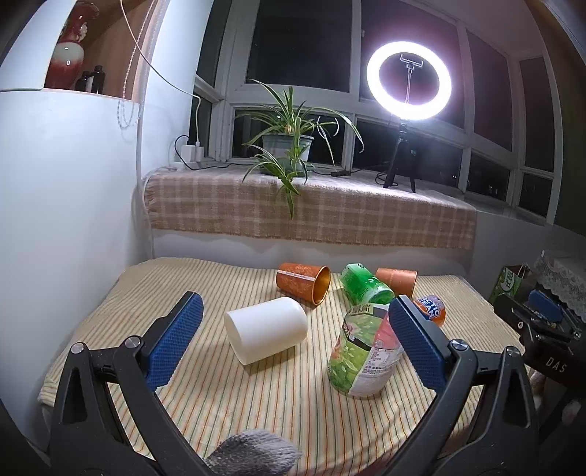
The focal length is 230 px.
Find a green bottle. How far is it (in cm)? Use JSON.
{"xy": [363, 288], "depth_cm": 36.7}
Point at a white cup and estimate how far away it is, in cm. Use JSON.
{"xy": [263, 329], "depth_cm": 24.6}
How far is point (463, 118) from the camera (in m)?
1.111
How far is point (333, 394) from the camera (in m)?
0.220
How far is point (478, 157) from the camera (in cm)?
118.4
